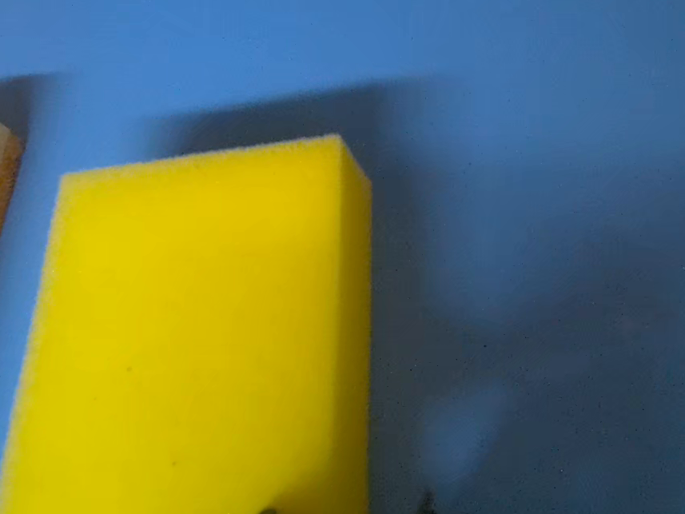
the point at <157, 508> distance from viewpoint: 9.9 centimetres
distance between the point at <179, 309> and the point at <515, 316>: 7.0 centimetres
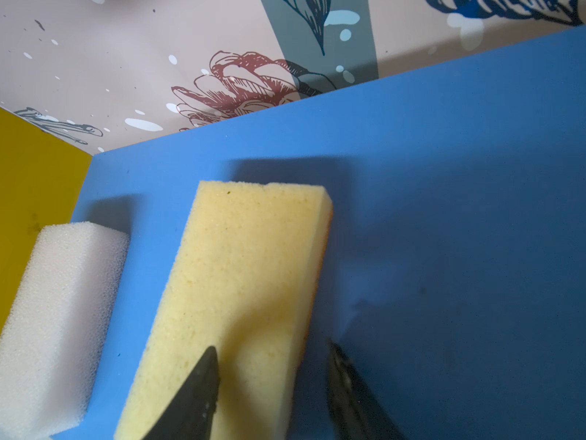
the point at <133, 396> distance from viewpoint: 10.2 centimetres
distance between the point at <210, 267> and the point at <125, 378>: 9.2 centimetres
